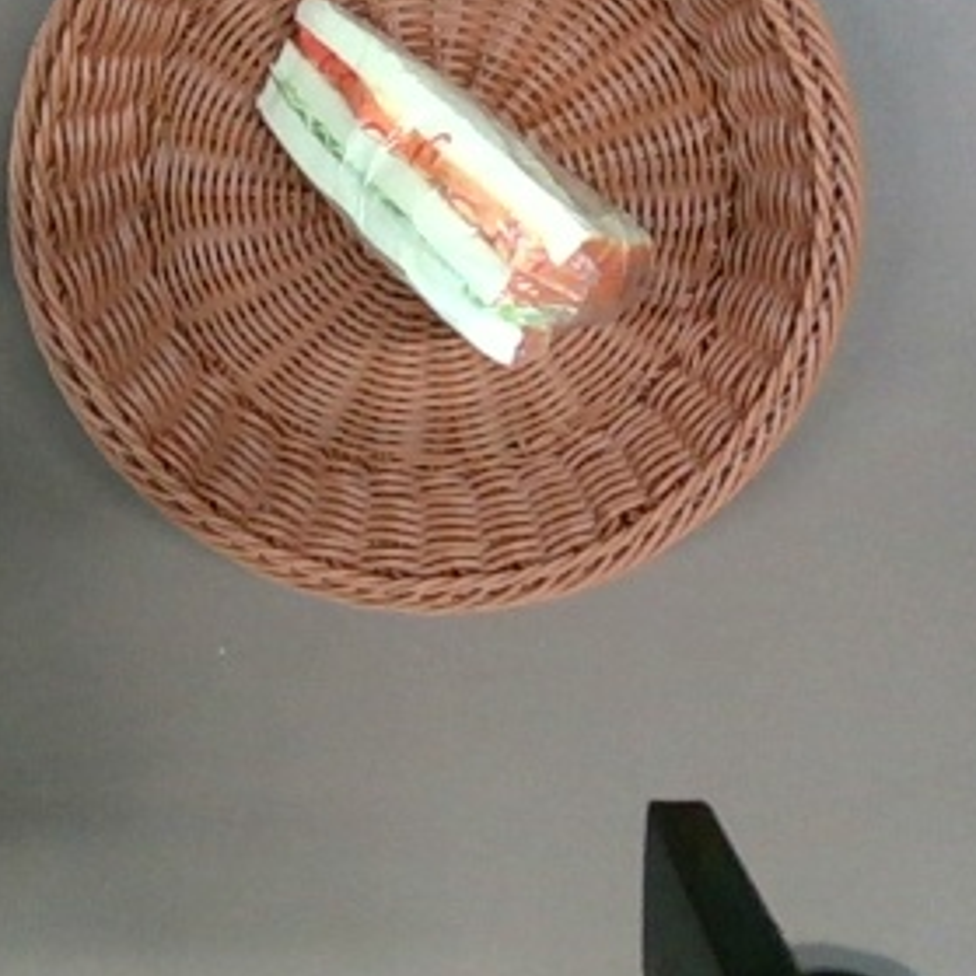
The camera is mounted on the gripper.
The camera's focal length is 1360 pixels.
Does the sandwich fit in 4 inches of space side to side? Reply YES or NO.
YES.
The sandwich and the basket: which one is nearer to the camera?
sandwich
